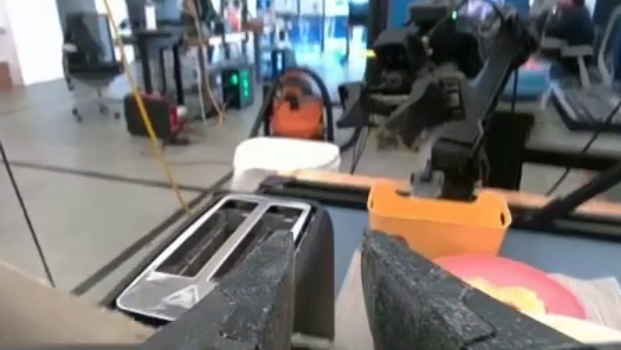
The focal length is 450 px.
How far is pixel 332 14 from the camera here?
4858 millimetres

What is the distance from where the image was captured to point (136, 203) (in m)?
2.81

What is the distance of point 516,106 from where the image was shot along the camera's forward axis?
3.449 ft

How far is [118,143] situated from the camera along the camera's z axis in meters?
3.90

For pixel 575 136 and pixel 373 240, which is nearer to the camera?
pixel 373 240

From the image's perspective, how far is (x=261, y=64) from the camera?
5102mm

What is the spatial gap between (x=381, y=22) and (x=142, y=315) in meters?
0.95

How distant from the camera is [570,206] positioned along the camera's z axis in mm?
778

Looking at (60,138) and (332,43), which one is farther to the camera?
(332,43)

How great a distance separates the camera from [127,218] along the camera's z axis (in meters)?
2.61

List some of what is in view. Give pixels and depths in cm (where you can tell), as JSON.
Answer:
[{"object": "grey mat", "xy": [605, 299], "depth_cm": 57.7}, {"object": "orange tray", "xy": [438, 218]}, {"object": "pink plate", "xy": [555, 292], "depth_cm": 54.7}, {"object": "black-and-silver toaster", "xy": [210, 252], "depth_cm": 34.1}]

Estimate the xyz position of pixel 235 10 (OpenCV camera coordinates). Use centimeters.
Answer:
(-86.2, -188.3, 510.5)

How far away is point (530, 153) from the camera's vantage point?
103.9 centimetres

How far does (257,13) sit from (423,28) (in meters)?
4.80

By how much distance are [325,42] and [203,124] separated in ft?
5.26

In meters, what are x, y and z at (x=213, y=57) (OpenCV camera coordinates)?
(-1.070, -1.287, 4.892)

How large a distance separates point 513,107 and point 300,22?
4.25 m

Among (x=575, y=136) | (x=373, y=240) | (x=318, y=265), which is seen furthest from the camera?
(x=575, y=136)
